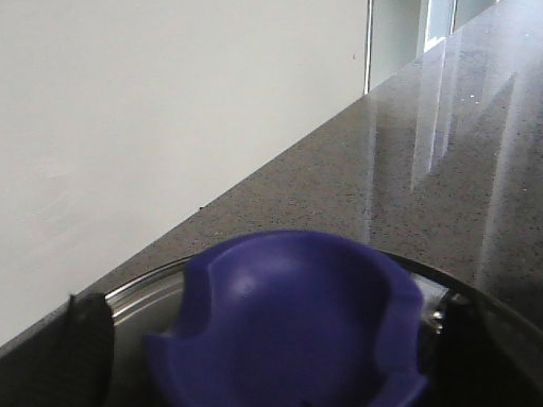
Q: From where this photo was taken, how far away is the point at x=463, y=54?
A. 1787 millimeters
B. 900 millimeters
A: B
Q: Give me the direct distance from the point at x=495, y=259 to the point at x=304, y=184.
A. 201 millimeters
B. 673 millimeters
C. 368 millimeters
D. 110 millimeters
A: A
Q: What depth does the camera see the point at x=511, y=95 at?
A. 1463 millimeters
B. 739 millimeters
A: B
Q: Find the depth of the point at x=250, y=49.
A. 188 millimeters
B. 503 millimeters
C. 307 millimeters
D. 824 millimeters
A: B
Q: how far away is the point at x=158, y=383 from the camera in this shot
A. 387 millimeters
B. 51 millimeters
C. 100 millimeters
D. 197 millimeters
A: C
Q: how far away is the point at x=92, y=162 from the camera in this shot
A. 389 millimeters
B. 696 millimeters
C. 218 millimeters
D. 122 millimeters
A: A
